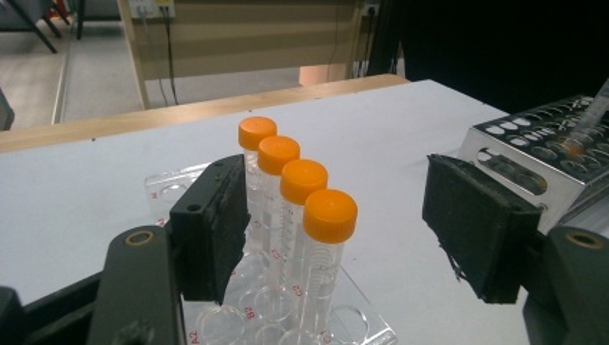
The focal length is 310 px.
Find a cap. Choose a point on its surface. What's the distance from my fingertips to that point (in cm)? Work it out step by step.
Where the fingertips would meet: pixel (331, 178), depth ~ 11.2 cm
Cap: pixel (331, 207), depth ~ 12.0 cm
Ahead = object depth - fingertip depth = 12.0 - 11.2 = 0.8 cm
Right of the fingertips ~ 0.1 cm
Down from the fingertips ~ 1.2 cm
Total distance = sqrt(ahead**2 + right**2 + down**2) = sqrt(0.8**2 + 0.1**2 + 1.2**2) = 1.4 cm
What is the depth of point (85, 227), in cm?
25.9
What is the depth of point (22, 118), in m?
1.724
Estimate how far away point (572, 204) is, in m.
0.251
